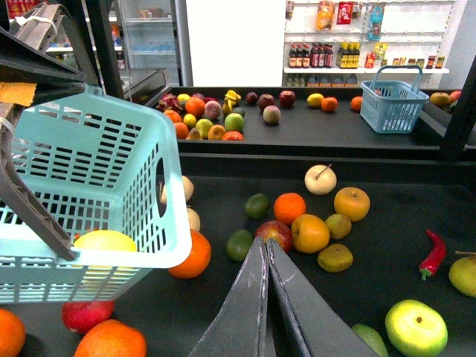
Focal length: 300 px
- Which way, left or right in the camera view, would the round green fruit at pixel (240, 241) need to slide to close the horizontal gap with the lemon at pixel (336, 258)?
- right
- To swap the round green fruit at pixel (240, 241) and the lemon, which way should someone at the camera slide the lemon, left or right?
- left
